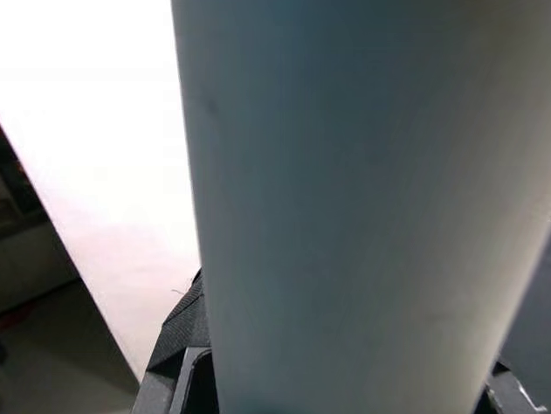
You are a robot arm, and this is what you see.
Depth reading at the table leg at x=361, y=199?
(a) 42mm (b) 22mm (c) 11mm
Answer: (a) 42mm
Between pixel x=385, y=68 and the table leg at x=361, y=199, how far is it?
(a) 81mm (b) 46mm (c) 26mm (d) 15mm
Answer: (d) 15mm
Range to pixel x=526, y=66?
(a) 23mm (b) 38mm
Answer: (b) 38mm
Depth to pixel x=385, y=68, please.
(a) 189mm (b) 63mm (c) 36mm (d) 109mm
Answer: (c) 36mm
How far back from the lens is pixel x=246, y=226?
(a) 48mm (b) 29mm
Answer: (a) 48mm
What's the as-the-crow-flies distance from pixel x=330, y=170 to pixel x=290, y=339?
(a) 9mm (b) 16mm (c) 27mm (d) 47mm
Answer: (c) 27mm
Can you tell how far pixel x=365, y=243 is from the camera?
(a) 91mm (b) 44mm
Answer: (b) 44mm
